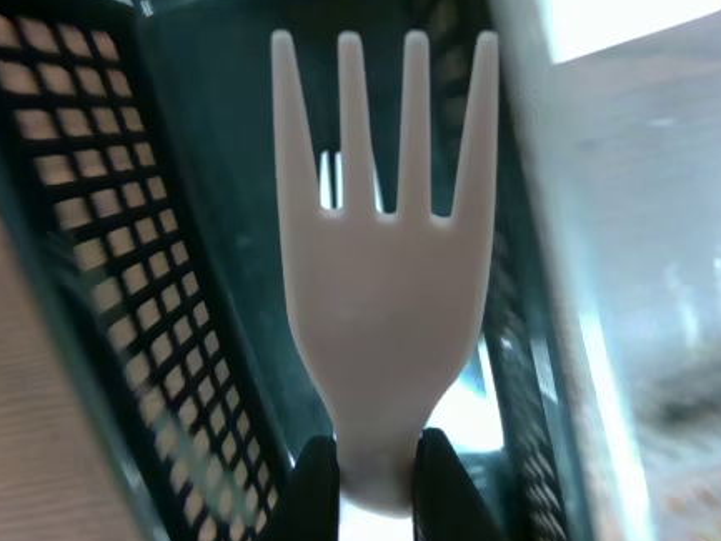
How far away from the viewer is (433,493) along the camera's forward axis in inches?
2.77

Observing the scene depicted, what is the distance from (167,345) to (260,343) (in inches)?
2.07

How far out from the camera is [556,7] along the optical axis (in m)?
0.187

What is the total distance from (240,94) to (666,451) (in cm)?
23.5

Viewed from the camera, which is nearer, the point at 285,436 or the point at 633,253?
the point at 633,253

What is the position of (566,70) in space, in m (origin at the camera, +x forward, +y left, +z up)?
(0.192, -0.076, 0.073)

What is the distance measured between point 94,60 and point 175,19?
3.8 centimetres

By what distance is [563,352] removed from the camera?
0.462 feet

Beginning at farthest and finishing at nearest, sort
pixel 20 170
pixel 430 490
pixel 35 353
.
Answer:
pixel 35 353, pixel 20 170, pixel 430 490

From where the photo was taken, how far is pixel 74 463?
0.263 meters

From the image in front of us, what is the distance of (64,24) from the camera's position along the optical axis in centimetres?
16.5

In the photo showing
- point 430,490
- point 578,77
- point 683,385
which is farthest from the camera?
point 683,385

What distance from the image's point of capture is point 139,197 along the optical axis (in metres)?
0.187

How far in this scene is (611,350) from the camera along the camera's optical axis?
0.220m

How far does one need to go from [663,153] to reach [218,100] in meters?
0.171

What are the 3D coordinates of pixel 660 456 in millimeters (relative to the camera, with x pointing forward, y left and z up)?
(232, -134, -83)

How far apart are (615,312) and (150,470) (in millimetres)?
179

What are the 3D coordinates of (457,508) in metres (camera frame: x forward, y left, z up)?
(0.066, -0.012, -0.029)

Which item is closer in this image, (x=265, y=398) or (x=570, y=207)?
(x=570, y=207)

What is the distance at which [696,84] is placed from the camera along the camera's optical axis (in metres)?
0.191

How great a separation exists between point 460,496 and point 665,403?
0.655 ft

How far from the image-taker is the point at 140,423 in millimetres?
163

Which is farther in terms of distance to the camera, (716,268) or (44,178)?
(716,268)
